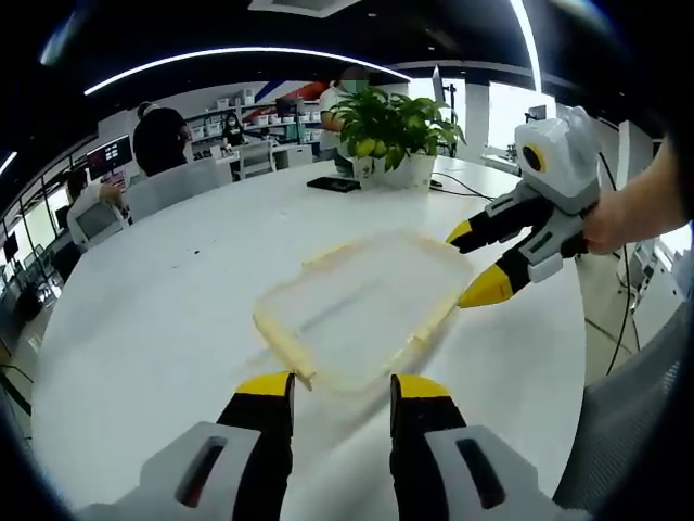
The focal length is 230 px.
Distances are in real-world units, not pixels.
Question: How far does point column 429, row 351 sit from point column 215, row 134?
Answer: About 5.650 meters

Question: How far does point column 525, row 267 lie from the point of view of this shot?
Answer: About 0.132 meters

Question: Distance to point column 230, row 137 exceeds distance to point column 452, row 419 by how much?
Answer: About 3.294 meters

Question: Distance from camera to point column 215, row 134: does it exceed 2 meters?
Answer: Yes

Question: Estimate the distance that separates point column 230, row 137 and point column 452, row 419.
Answer: About 4.646 meters

Question: Along the viewing direction, how far away is point column 429, row 351?
Answer: About 0.194 meters

